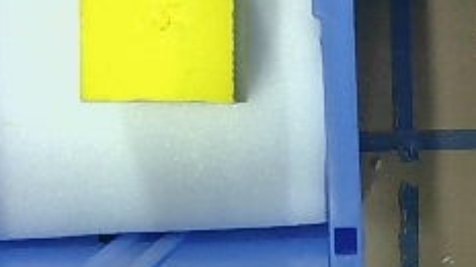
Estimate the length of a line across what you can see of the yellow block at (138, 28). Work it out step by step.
Actual size: about 6.2 cm
Opposite edges: (81, 28), (232, 28)
Apparent size = 232 - 81 = 151 px
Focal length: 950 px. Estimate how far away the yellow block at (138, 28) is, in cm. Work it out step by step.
Distance = focal length * actual size / apparent size = 950 * 6.2 / 151 = 39.0 cm
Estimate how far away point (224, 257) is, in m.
0.410
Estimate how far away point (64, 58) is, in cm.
44.1
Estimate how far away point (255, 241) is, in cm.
44.2
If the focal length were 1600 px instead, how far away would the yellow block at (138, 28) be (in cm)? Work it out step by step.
Distance = focal length * actual size / apparent size = 1600 * 6.2 / 151 = 65.7 cm
